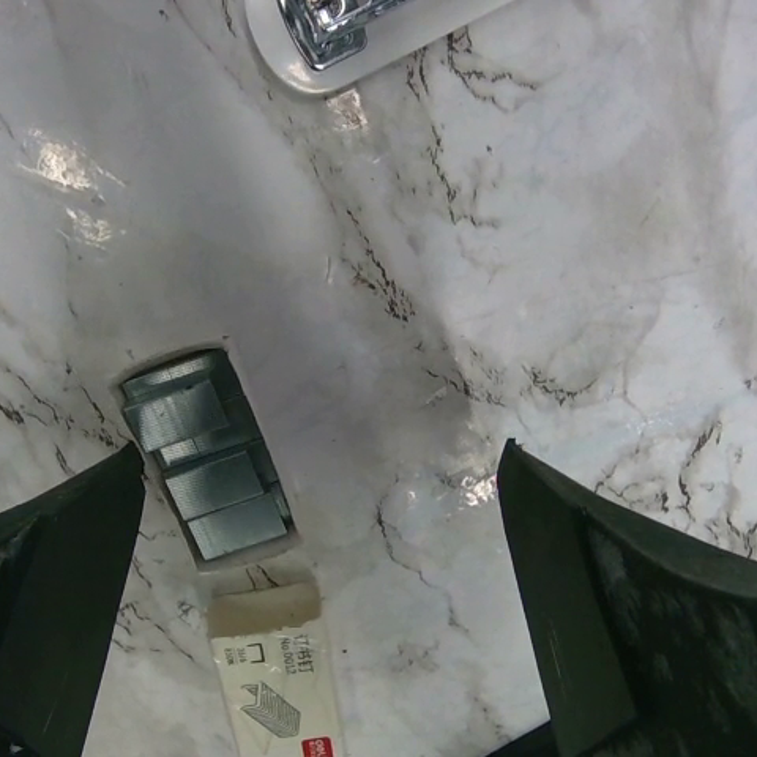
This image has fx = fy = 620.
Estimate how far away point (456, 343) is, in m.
0.161
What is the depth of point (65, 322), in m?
0.149
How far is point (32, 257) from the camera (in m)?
0.143
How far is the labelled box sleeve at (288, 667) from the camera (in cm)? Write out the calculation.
True span ≈ 3.0 cm
Edges: (222, 682), (329, 658)
Span in the image = √((329 - 222)² + (682 - 658)²) = 110 px
Depth = focal length × true span / span in the image = 620 × 3.0 / 110 = 16.9 cm
